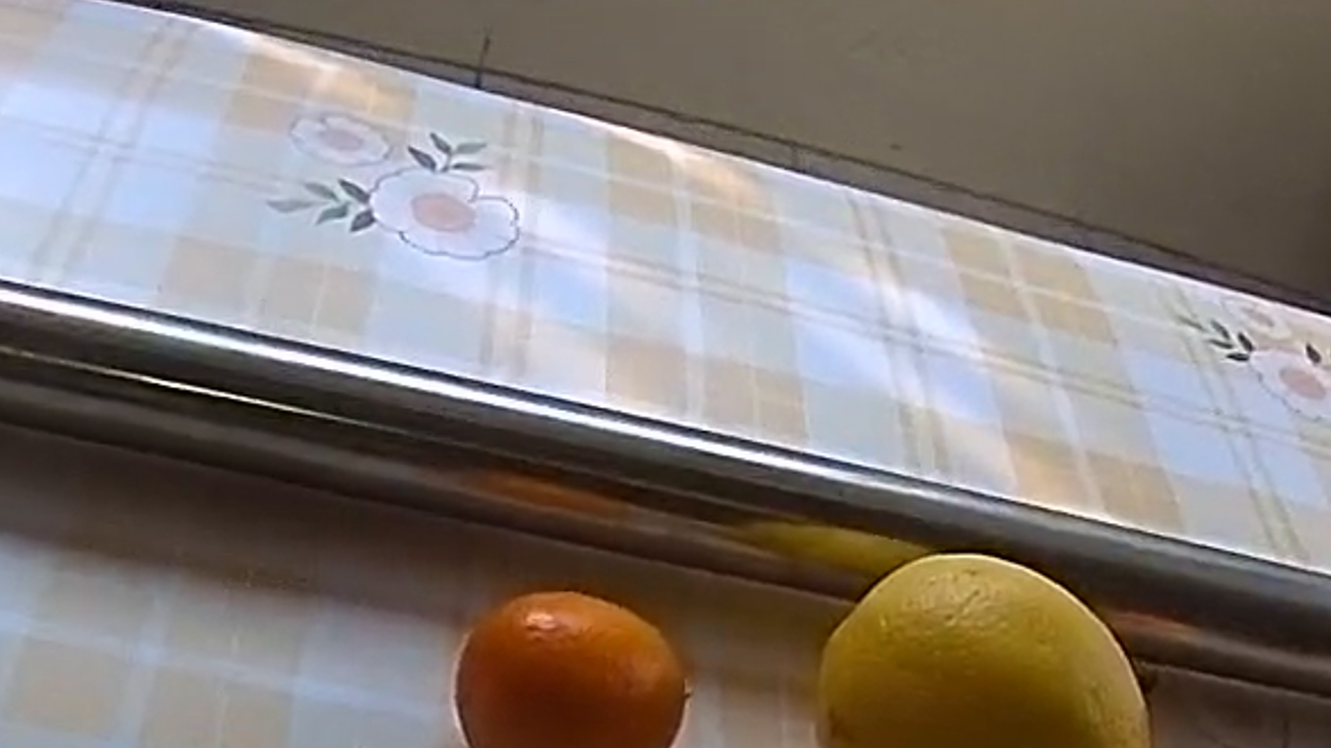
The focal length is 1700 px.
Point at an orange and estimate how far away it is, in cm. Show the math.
Location: (567, 690)
Opposite edges: (454, 694), (688, 694)
Size in pixels = 688 - 454 = 234 px
Physical size ≈ 4.0 cm
Distance = focal length × physical size / size in pixels = 1700 × 4.0 / 234 = 29.1 cm
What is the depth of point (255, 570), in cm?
32.2
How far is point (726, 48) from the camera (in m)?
1.49
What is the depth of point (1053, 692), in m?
0.28
